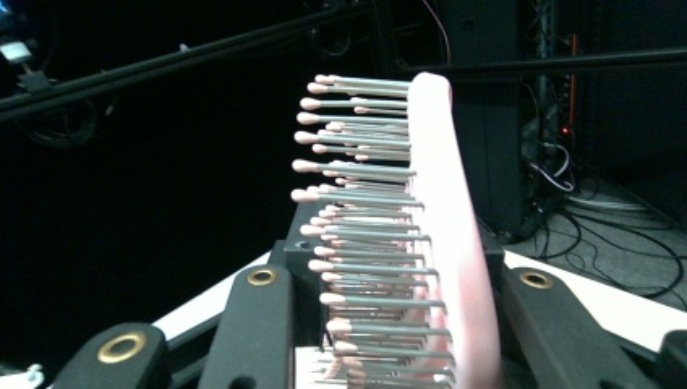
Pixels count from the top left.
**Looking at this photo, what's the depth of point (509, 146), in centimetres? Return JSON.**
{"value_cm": 122.6}

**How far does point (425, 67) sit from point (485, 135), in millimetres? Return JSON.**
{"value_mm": 324}

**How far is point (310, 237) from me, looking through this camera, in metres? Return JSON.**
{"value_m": 0.080}

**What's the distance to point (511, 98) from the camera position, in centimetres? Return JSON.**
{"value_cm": 114.3}

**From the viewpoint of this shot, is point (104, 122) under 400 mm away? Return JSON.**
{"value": false}

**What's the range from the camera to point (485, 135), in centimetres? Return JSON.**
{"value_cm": 125.5}

